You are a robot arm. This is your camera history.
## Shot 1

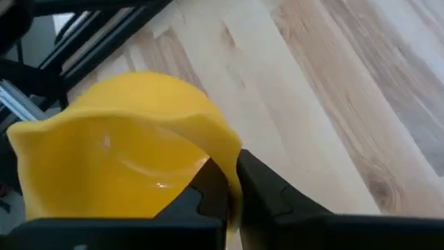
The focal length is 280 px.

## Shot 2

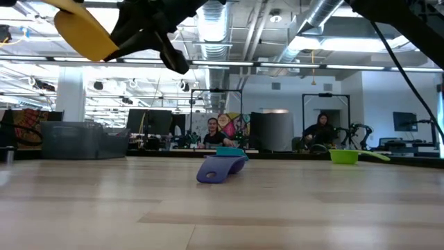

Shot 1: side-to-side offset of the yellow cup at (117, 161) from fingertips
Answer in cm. 4.8 cm to the left.
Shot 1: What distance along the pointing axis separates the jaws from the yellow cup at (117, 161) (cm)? 1.1 cm.
